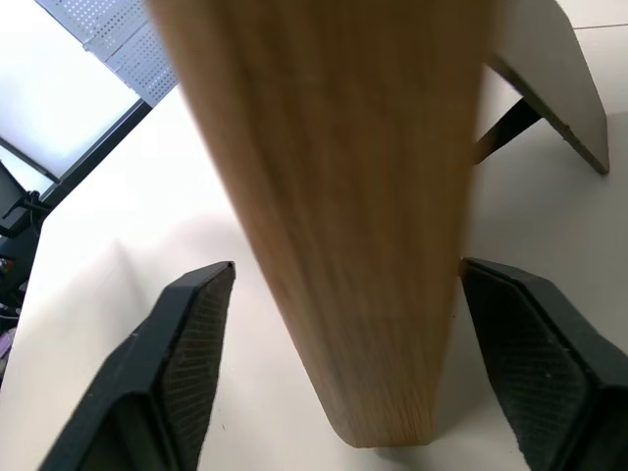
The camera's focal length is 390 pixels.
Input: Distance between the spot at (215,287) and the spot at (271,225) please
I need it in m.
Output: around 0.030 meters
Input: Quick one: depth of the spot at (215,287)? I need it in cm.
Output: around 8.4 centimeters
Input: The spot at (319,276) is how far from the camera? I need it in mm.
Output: around 66 millimeters
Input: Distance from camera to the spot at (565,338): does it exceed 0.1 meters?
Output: no
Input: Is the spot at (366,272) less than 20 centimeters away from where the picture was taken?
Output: yes
